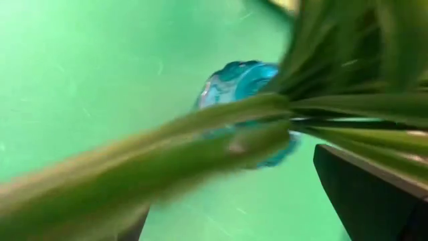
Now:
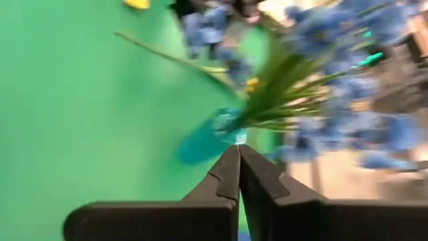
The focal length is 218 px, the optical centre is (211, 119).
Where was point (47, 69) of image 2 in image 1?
out of view
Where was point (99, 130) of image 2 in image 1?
[44, 99]
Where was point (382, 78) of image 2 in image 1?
out of view
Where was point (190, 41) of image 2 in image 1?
out of view
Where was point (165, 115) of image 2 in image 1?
[162, 72]
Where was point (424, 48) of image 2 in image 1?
out of view
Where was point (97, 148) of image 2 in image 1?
[39, 130]
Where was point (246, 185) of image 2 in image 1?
on the gripper
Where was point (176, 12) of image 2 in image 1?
out of view
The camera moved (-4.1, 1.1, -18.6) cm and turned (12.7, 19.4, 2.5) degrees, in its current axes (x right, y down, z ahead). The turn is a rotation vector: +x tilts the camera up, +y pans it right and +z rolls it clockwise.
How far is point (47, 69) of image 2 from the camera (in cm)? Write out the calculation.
Match in image 1: out of view, so can't triangulate
Depth by eye ≈ 31.5 cm
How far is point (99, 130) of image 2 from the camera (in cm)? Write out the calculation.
Match in image 1: (44, 99)
Lens distortion: small
Corrected for the turn = (44, 99) rotated by (-12.7, -19.4, -2.5) degrees = (-126, 163)
Parallax in x = -126 - 99 = -225 px
Pixels from centre = -126 - 211 = -337 px
Depth = (focal length · move right - pixels from centre · move ahead) / parallax = (218 · (-4.1) - (-337) · (-18.6)) / (-225) = (-893.8 - 6268.2) / (-225) = -7162 / (-225) = 31.8 cm
